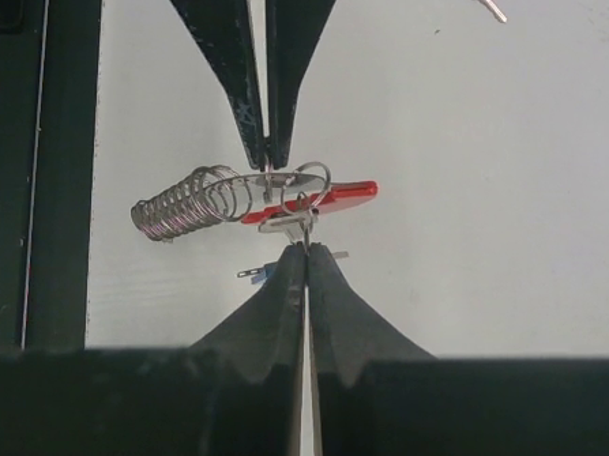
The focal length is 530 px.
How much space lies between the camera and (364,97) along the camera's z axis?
415 mm

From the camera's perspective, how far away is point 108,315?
13.32 inches

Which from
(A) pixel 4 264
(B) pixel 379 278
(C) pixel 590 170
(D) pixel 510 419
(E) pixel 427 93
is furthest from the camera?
(C) pixel 590 170

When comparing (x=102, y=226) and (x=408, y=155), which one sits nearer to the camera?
(x=102, y=226)

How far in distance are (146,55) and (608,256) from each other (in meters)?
0.41

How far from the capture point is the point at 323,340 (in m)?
0.09

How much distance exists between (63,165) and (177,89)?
93 mm

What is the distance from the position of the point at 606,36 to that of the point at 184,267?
1.493 feet

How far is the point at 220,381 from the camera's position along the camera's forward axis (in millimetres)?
36

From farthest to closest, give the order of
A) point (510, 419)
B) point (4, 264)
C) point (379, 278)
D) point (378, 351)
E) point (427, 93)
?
point (427, 93) > point (379, 278) > point (4, 264) > point (378, 351) > point (510, 419)

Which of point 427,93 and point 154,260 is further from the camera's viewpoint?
point 427,93

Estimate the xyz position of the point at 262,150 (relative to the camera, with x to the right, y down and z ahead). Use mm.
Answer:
(-14, -26, 174)

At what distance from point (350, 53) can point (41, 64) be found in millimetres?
226

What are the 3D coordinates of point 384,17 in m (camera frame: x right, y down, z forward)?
(0.067, -0.176, 0.433)

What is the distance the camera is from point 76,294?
33.6cm

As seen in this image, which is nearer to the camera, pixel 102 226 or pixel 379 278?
pixel 102 226

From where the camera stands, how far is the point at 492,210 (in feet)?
1.41

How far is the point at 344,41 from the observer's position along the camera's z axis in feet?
1.37

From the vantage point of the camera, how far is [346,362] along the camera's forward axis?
0.07 metres

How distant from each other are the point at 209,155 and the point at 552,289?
295 mm

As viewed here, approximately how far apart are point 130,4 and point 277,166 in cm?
26.6

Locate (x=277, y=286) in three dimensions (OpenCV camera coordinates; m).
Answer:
(-0.006, 0.012, 0.111)

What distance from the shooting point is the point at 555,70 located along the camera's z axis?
0.47 meters
